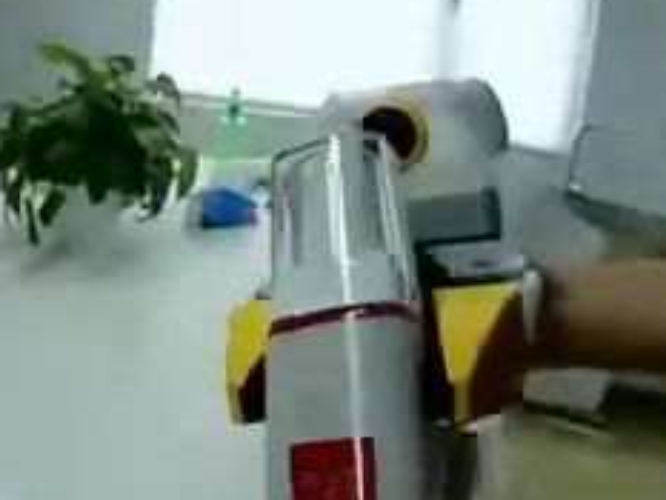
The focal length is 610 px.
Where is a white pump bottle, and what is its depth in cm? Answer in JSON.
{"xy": [344, 444], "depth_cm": 9.6}
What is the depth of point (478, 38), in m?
2.069
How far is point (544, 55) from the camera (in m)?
2.020
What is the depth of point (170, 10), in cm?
233.5
